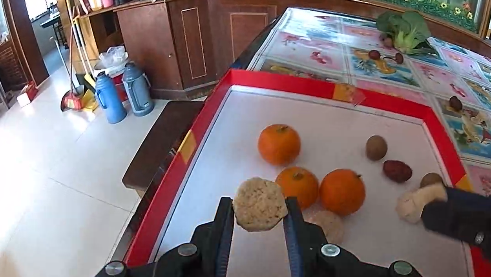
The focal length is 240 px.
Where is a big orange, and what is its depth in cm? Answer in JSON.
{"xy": [343, 191], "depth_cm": 15.5}
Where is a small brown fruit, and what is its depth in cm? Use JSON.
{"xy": [376, 144], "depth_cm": 20.6}
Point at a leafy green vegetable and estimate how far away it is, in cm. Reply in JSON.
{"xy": [408, 31], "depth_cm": 41.2}
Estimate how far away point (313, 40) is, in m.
0.454
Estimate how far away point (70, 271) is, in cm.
74.0
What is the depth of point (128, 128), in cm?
145.4
